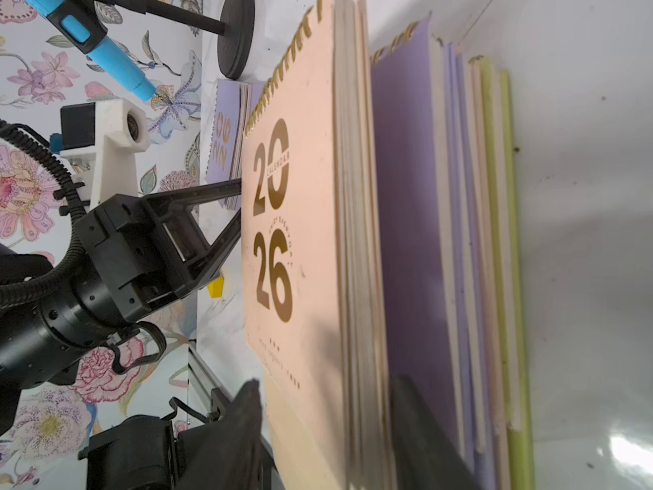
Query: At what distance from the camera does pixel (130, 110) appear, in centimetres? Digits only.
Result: 22.6
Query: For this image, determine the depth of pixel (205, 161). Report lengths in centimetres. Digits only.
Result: 60.1
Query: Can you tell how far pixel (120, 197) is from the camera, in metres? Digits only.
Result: 0.191
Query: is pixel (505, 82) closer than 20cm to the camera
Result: Yep
